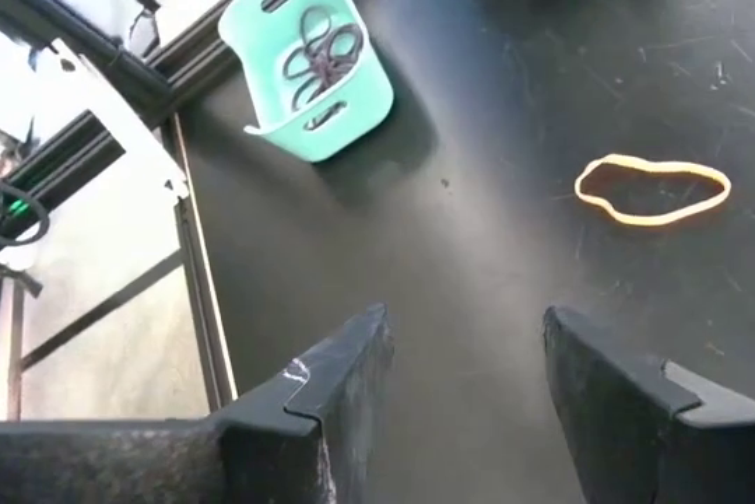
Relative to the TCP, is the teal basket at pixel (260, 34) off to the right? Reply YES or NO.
NO.
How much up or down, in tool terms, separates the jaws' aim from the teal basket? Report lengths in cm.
Moving 9.1 cm up aligns it.
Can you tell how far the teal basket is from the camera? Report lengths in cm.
I'd say 37.6 cm.
